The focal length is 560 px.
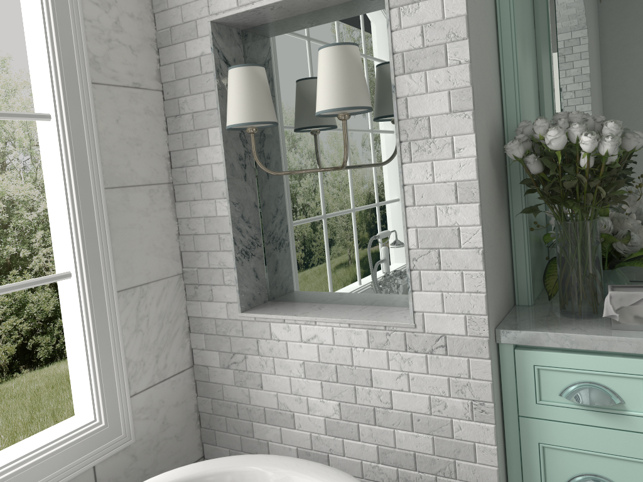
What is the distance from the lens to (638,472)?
156cm

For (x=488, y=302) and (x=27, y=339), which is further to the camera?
(x=27, y=339)

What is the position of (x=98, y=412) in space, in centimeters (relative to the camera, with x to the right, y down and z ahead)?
(-75, 66, 188)

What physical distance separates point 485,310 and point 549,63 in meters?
1.12

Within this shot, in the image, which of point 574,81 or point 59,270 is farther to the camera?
point 574,81

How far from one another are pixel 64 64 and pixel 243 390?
1.33m

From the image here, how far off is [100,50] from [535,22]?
1653 mm

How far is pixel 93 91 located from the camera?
1915 mm

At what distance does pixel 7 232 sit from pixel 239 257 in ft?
19.1

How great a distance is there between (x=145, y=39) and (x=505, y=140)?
54.5 inches

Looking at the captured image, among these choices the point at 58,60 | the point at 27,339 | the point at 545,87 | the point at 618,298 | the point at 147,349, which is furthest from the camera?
the point at 27,339

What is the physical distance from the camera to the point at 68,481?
5.81ft

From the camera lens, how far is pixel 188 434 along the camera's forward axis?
88.1 inches

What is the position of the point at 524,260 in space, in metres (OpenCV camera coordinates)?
(0.70, 0.15, 1.92)

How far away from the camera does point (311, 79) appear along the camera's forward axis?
2.05m

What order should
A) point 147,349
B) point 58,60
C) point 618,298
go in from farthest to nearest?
point 147,349, point 58,60, point 618,298

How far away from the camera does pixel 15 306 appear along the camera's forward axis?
22.4 ft

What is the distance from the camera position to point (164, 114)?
2195 millimetres

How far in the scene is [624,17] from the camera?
6.76 feet

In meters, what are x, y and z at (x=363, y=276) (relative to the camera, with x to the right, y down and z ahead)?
(0.15, 0.22, 2.04)

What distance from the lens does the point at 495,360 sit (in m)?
1.70

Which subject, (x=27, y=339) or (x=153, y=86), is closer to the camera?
(x=153, y=86)

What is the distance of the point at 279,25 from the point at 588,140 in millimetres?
1173
